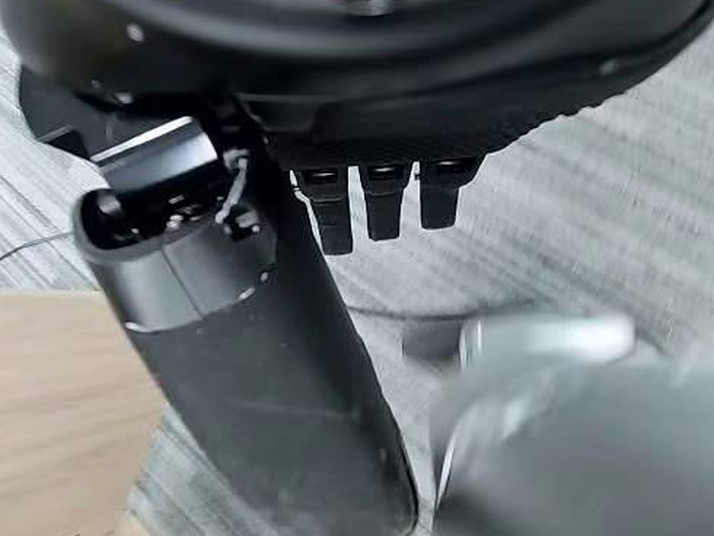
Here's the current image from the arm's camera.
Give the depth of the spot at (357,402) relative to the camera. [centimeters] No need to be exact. approx. 7 cm
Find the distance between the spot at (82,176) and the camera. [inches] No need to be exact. approx. 31 in
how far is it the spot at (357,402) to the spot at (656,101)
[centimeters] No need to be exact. approx. 65 cm
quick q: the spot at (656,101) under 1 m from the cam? yes
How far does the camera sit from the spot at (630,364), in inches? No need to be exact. approx. 6 in
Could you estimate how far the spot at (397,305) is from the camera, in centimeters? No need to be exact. approx. 63 cm
